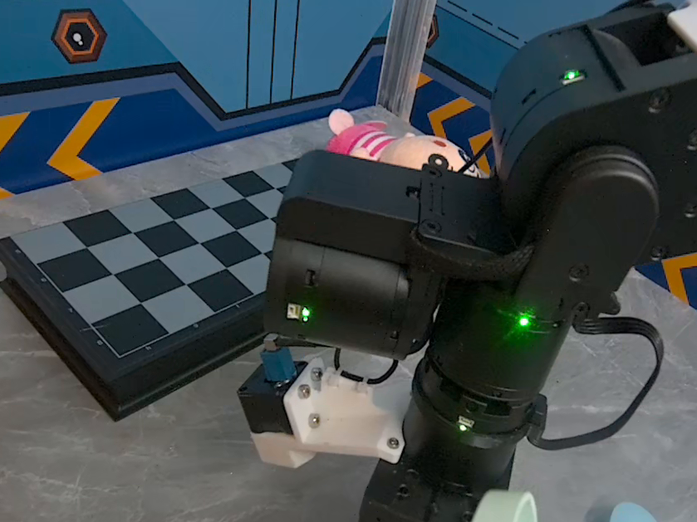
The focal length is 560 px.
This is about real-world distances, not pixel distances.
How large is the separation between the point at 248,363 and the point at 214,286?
0.200ft

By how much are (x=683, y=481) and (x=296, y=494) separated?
0.325 meters

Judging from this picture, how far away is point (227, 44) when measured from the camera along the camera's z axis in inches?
27.15

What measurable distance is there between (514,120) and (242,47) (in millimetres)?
581

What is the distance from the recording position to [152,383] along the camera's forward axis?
1.358 ft

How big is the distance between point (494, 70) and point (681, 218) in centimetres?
69.1

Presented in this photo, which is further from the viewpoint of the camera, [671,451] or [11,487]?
[671,451]

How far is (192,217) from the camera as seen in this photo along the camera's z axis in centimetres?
52.1

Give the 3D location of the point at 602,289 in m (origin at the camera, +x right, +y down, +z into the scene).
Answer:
(0.084, 0.008, 0.174)

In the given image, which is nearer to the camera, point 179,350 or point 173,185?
point 179,350

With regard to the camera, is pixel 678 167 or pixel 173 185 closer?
pixel 678 167

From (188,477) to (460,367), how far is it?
0.744ft

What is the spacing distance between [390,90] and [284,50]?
0.216 metres

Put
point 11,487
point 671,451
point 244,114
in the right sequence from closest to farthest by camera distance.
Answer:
point 11,487
point 671,451
point 244,114

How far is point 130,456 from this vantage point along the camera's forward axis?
37.9 cm

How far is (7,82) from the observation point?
553mm

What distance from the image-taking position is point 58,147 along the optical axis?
60.9 cm

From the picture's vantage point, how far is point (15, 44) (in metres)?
0.545

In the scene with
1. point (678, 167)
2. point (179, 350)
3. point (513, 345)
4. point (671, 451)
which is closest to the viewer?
point (678, 167)

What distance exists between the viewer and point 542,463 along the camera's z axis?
0.417m

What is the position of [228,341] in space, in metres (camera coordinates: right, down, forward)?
(-0.089, 0.060, 0.445)

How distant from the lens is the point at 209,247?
1.622ft

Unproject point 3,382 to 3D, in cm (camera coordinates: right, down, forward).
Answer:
(-22.5, 7.9, 41.0)
